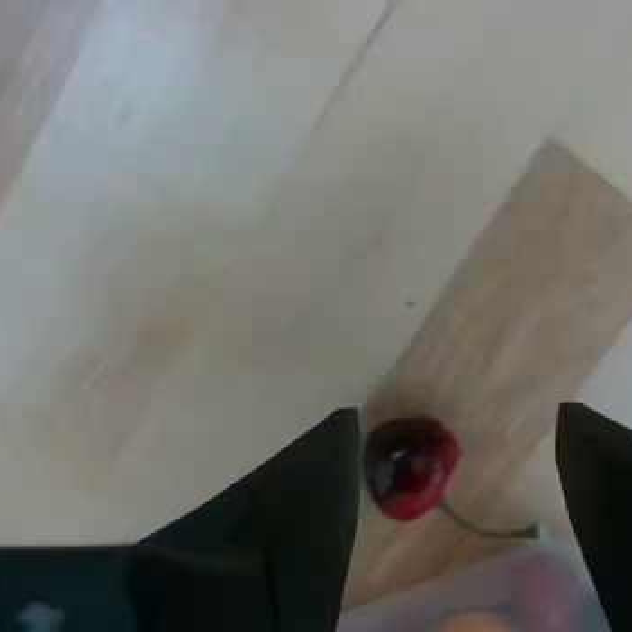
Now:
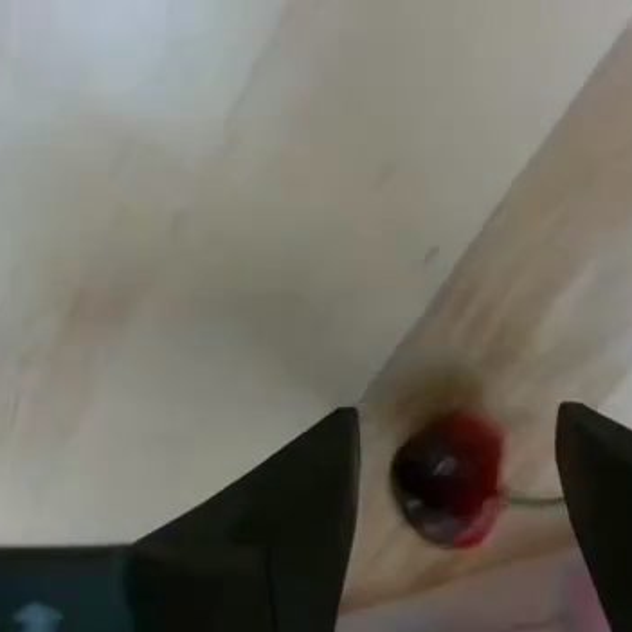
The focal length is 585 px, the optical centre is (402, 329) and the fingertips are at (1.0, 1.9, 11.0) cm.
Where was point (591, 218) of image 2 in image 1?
[527, 279]
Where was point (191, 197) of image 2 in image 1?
[235, 254]
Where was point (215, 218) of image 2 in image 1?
[251, 270]
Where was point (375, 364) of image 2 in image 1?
[367, 390]
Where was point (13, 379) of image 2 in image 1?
[84, 393]
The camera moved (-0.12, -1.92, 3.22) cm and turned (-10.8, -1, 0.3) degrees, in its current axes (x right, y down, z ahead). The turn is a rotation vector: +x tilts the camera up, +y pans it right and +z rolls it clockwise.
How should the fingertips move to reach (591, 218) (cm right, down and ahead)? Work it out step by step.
Match in image 1: (527, 279)
Lens distortion: small
Corrected for the turn = (527, 279) rotated by (10.8, 1, -0.3) degrees = (542, 164)
Shift in y = 164 - 218 = -54 px
Pixels from centre = 164 - 329 = -165 px
Depth = (focal length * move down - pixels from centre * move ahead) / shift = (585 * (-1.92) - (-165) * 3.22) / (-54) = (-1123.2 - (-531.3)) / (-54) = -591.9 / (-54) = 11.0 cm
Right of the camera = (x - centre x) * depth / focal length = (591 - 402) * 11.0 / 585 = 3.6 cm
Down from the camera = (y - centre y) * depth / focal length = (218 - 329) * 11.0 / 585 = -2.1 cm
From the fingertips = (right, down, depth) - fingertips = (3.6, -2.1, 11.0) - (1.0, 1.9, 11.0) = (2.6, -4.0, 0.0) cm
Between the fingers? no
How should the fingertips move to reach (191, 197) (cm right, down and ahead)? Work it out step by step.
Match in image 1: (235, 254)
Lens distortion: small
Corrected for the turn = (235, 254) rotated by (10.8, 1, -0.3) degrees = (238, 139)
Shift in y = 139 - 197 = -58 px
Pixels from centre = 139 - 329 = -190 px
Depth = (focal length * move down - pixels from centre * move ahead) / shift = (585 * (-1.92) - (-190) * 3.22) / (-58) = (-1123.2 - (-611.8)) / (-58) = -511.4 / (-58) = 8.8 cm
Right of the camera = (x - centre x) * depth / focal length = (191 - 402) * 8.8 / 585 = -3.2 cm
Down from the camera = (y - centre y) * depth / focal length = (197 - 329) * 8.8 / 585 = -2.0 cm
From the fingertips = (right, down, depth) - fingertips = (-3.2, -2.0, 8.8) - (1.0, 1.9, 11.0) = (-4.2, -3.9, -2.2) cm
Between the fingers? no
